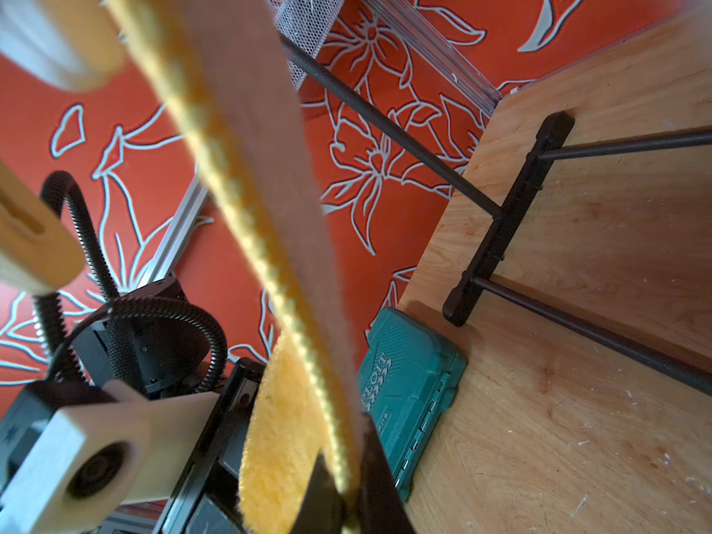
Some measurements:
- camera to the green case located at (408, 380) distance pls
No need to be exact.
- It's roughly 16 inches from the lens.
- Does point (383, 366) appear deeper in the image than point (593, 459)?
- Yep
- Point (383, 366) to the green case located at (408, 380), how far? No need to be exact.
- Somewhere around 3 inches.
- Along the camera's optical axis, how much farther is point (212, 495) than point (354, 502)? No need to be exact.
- by 3 inches
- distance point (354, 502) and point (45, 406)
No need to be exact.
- About 4 inches.
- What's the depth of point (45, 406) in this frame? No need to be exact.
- Around 4 inches.
